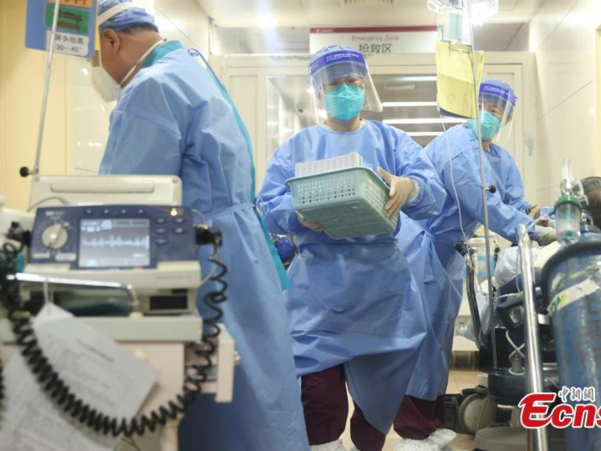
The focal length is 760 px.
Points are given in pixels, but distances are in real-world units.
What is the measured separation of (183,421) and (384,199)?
1.03 m

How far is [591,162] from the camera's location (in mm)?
4888

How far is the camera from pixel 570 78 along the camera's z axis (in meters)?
5.30

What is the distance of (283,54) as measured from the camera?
6.05 m

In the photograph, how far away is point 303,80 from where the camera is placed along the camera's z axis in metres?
6.13

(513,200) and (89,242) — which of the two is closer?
(89,242)

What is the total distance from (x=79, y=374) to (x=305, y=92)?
17.7 feet

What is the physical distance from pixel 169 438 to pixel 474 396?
2418mm

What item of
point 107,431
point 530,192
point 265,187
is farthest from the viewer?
point 530,192

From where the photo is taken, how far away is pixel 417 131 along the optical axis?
21.2 ft

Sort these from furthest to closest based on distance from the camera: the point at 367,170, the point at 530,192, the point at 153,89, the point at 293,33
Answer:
the point at 293,33 > the point at 530,192 > the point at 367,170 > the point at 153,89

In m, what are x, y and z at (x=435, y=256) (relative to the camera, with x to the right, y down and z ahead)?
(0.57, 0.13, 3.23)

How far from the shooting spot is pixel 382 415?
2.70 metres

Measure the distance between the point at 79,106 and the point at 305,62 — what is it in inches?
99.3

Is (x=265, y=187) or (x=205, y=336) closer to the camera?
(x=205, y=336)

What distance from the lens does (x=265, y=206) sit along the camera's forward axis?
271 centimetres

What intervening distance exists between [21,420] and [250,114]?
4991 millimetres

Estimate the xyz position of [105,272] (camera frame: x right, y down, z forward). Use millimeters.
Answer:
(-306, 74, 1205)

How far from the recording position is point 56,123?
3.80 meters

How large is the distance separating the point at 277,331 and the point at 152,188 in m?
0.57

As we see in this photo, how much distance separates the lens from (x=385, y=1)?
5999 millimetres

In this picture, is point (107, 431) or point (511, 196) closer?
point (107, 431)

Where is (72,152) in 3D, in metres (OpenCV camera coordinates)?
(-1.15, -0.37, 3.86)
